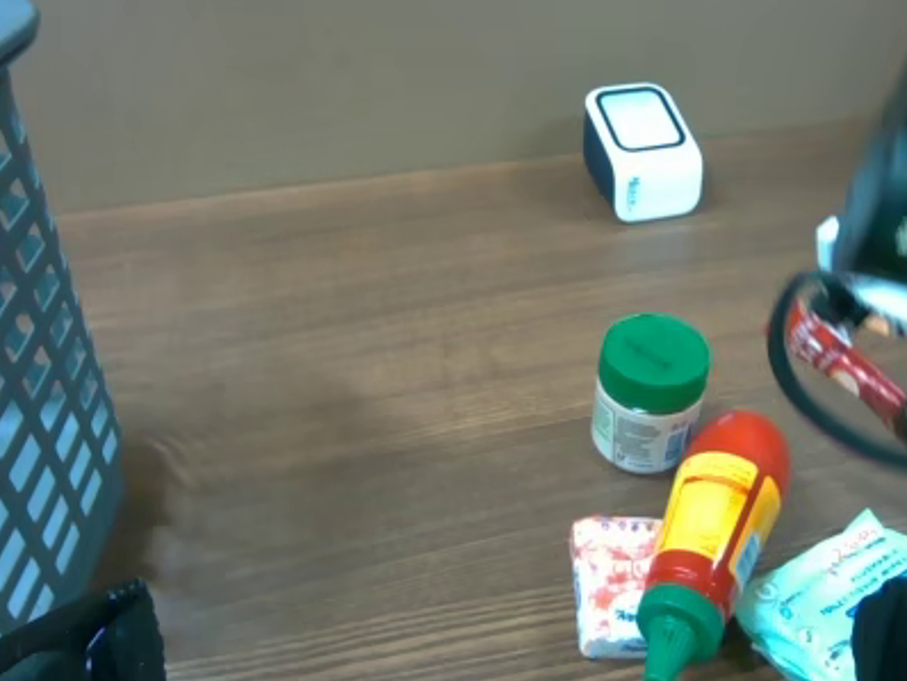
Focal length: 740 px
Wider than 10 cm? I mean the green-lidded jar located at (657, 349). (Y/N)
N
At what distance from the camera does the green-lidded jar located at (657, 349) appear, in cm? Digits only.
44.8
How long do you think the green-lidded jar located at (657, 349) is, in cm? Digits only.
10.2
